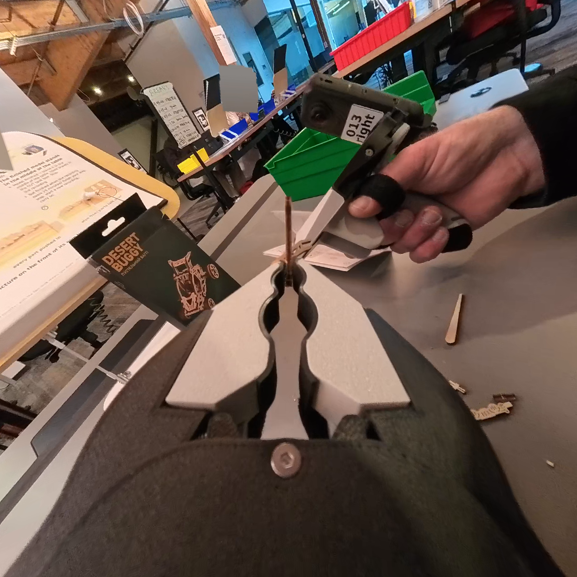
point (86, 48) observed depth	4318 mm
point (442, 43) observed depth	1935 mm
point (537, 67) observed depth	1916 mm
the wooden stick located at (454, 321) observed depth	209 mm
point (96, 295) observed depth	1483 mm
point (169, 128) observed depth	1502 mm
